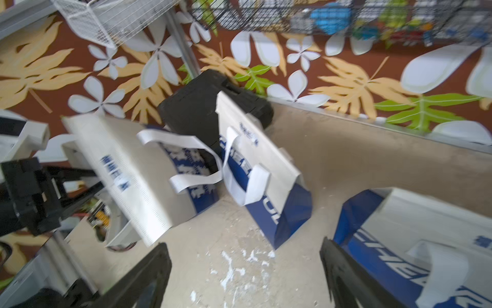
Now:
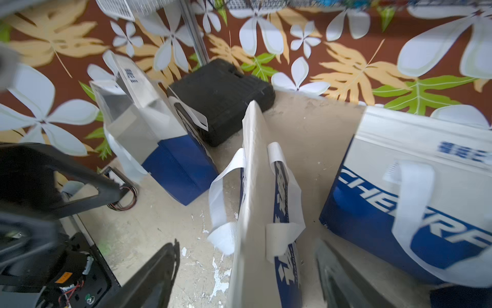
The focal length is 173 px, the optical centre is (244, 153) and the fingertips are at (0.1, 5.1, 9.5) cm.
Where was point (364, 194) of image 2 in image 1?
[383, 256]
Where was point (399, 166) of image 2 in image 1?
[426, 247]
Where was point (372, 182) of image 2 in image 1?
[394, 251]
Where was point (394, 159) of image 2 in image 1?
[420, 239]
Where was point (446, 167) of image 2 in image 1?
[482, 260]
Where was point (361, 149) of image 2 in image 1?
[383, 225]
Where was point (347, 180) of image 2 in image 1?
[364, 240]
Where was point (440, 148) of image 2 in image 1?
[477, 241]
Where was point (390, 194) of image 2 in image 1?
[414, 266]
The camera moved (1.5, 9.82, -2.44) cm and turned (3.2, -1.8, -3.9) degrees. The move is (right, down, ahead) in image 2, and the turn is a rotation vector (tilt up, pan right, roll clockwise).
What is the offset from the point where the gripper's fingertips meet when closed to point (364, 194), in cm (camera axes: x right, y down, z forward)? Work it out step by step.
In image 1: (383, 256)
Lens distortion: small
Corrected for the turn = (383, 256) rotated by (-3.2, 1.8, 3.9) degrees = (390, 283)
Shift in y = 283 - 194 = 89 px
Pixels from centre = 283 - 153 = 130 px
Depth = (focal length * move down - pixels from centre * move ahead) / shift = (173 * 9.82 - 130 * (-2.44)) / 89 = (1698.86 - (-317.2)) / 89 = 2016.06 / 89 = 22.7 cm
Right of the camera ~ 15.7 cm
Down from the camera ~ 5.0 cm
Offset = (right, down, depth) - fingertips = (15.7, 5.0, 22.7) - (0.1, 5.1, 9.5) = (15.6, -0.1, 13.2) cm
Would closing now pinch that exact spot? no
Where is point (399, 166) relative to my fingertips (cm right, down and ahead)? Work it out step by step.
In image 1: (426, 247)
Lens distortion: small
Corrected for the turn = (426, 247) rotated by (-3.2, 1.8, 3.9) degrees = (437, 277)
Shift in y = 277 - 166 = 111 px
Pixels from centre = 277 - 153 = 124 px
Depth = (focal length * move down - pixels from centre * move ahead) / shift = (173 * 9.82 - 124 * (-2.44)) / 111 = (1698.86 - (-302.56)) / 111 = 2001.42 / 111 = 18.0 cm
Right of the camera ~ 16.1 cm
Down from the camera ~ 1.2 cm
Offset = (right, down, depth) - fingertips = (16.1, 1.2, 18.0) - (0.1, 5.1, 9.5) = (16.0, -3.9, 8.5) cm
Would closing now pinch that exact spot? no
